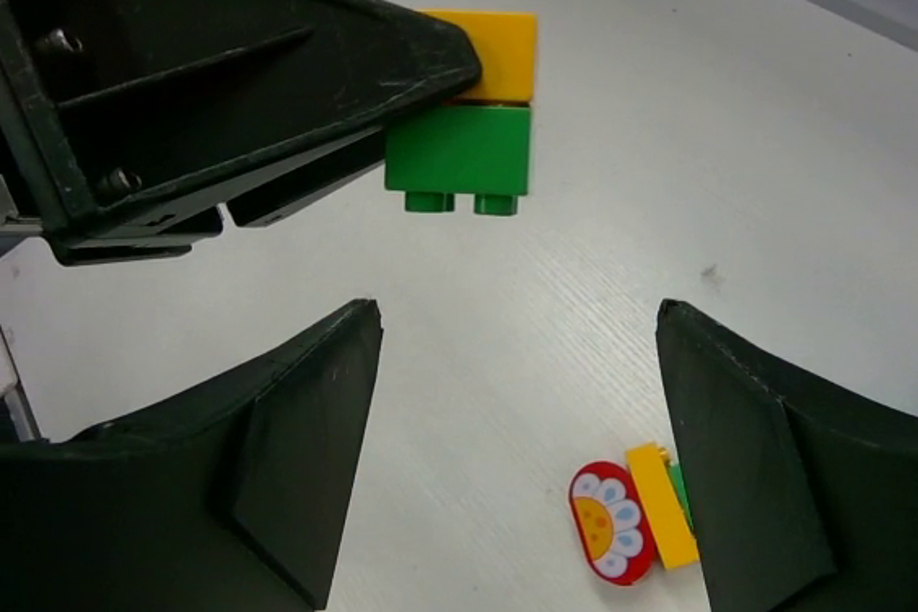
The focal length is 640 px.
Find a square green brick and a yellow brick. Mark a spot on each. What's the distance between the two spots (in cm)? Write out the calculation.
Square green brick: pixel (461, 148), depth ≈ 14.0 cm
Yellow brick: pixel (677, 550), depth ≈ 33.2 cm
Offset across the image ≈ 21.1 cm
Depth offset = 33.2 - 14.0 = 19.2 cm
Straight-line distance = √(offset across the image² + depth offset²) = √(21.1² + 19.2²) = 28.5 cm
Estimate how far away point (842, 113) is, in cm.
48.4
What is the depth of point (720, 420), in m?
0.101
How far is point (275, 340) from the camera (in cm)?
48.6
